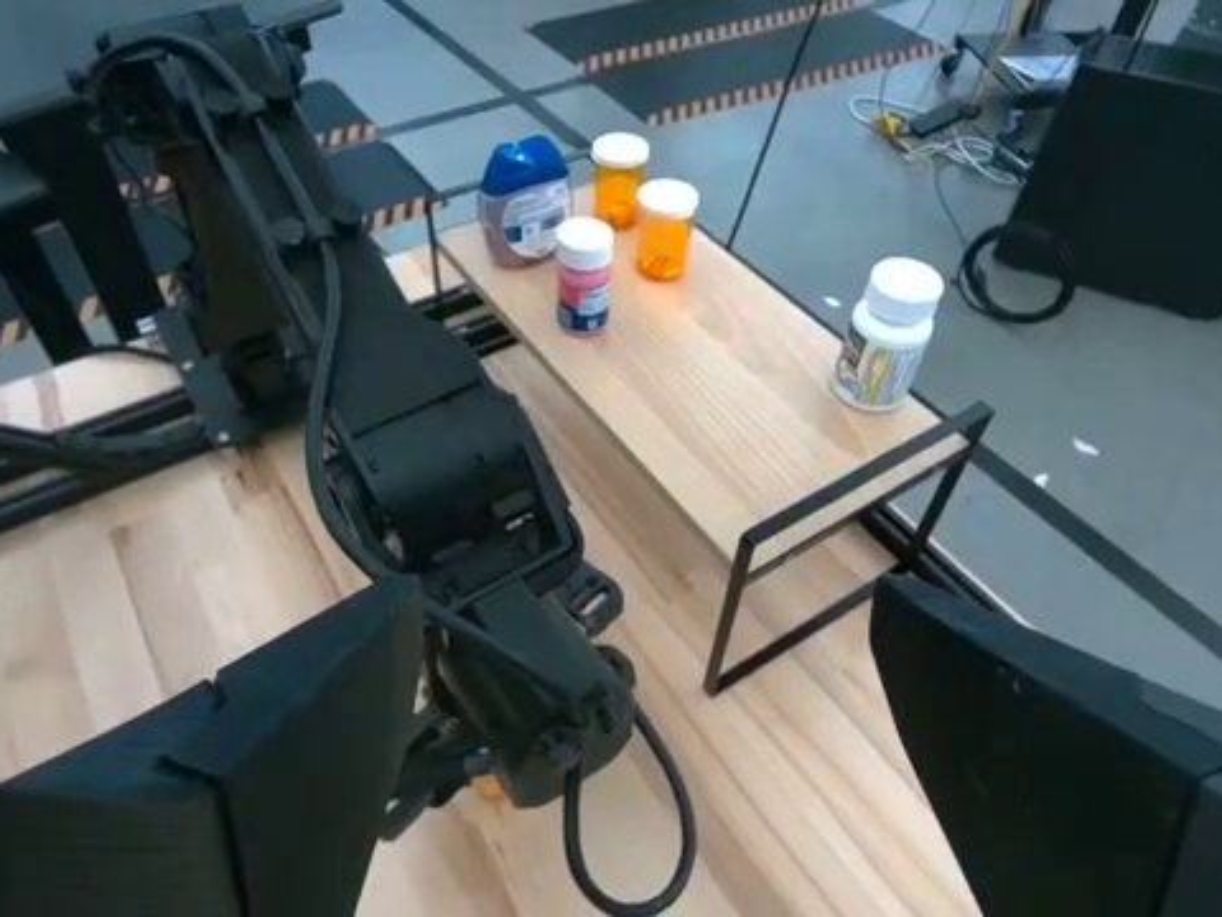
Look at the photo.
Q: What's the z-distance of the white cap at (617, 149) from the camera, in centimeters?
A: 67.2 cm.
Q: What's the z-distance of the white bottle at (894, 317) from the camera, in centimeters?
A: 50.8 cm.
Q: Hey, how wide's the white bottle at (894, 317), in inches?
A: 1.8 in.
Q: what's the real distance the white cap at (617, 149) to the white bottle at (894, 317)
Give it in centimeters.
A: 28.4 cm.
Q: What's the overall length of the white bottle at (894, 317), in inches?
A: 3.9 in.
